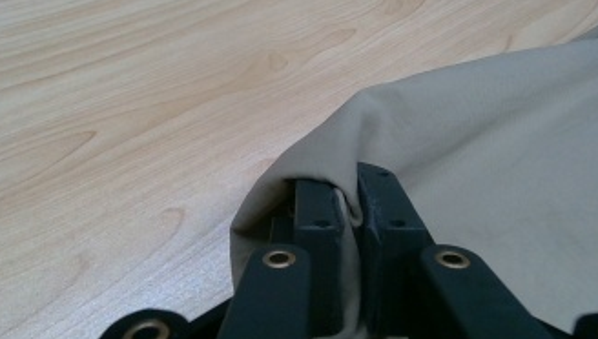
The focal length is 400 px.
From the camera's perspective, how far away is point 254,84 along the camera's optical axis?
22.1 centimetres

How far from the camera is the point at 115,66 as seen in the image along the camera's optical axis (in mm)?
223

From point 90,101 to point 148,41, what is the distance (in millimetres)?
53

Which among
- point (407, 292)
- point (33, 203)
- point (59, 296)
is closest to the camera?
point (407, 292)

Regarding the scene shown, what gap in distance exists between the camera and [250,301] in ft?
0.201

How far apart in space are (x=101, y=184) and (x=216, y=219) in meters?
0.056

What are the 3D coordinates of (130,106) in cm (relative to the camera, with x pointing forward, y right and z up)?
(20.7, -8.8, 3.3)

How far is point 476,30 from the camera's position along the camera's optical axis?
10.21 inches

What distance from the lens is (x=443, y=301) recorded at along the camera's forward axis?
0.200 ft

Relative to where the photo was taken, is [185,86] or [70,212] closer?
[70,212]

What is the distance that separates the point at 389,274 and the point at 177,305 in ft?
0.346

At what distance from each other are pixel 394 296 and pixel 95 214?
0.143 meters

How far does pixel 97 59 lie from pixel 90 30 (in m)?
0.027

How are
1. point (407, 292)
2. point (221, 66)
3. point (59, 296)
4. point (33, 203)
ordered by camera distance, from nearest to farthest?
point (407, 292) → point (59, 296) → point (33, 203) → point (221, 66)

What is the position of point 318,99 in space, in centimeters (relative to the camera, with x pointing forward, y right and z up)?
(21.7, 1.0, 3.8)

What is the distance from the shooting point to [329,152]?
0.106 meters

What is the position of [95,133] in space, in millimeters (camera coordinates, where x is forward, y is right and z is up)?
(197, -101, 18)

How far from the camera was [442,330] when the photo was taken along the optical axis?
61mm

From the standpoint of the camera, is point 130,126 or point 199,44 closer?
point 130,126

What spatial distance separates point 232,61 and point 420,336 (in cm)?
19.3

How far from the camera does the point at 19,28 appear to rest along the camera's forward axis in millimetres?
235

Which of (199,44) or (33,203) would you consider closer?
(33,203)

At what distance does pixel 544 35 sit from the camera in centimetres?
26.0
